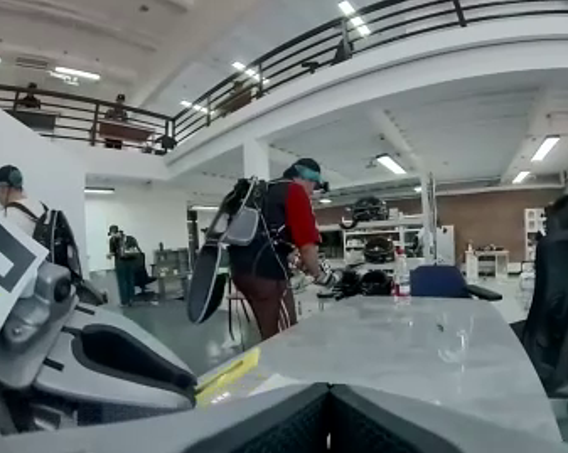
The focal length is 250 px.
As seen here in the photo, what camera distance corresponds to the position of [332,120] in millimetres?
2778

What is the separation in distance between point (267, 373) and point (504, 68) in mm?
2634

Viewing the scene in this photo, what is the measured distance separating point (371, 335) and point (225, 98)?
4.493 meters

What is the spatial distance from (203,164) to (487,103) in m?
4.240

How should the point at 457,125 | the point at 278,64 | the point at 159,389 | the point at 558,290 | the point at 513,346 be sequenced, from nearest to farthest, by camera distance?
the point at 159,389
the point at 513,346
the point at 558,290
the point at 457,125
the point at 278,64

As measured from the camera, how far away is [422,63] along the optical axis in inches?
75.79

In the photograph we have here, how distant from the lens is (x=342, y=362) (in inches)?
20.77

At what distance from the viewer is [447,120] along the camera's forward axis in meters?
2.913

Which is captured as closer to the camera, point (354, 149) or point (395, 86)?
point (395, 86)

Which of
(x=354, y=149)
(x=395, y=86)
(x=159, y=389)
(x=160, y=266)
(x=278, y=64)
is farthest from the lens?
(x=160, y=266)

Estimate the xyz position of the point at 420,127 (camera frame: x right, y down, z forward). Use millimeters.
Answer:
(1884, -1485, 3243)

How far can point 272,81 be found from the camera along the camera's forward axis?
141.73 inches

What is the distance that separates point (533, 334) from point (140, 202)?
6499mm

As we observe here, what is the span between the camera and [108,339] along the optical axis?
0.176 meters

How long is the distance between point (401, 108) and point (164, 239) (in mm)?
5344

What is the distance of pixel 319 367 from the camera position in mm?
521

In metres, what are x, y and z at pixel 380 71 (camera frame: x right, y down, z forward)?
(0.859, -1.528, 2.195)

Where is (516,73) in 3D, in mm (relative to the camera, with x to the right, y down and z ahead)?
(1809, -1363, 1434)

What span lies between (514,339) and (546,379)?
588 mm

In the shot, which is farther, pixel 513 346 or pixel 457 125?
pixel 457 125

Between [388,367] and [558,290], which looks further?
[558,290]

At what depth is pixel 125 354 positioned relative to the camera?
180 millimetres

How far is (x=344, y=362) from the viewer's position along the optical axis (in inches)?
20.73
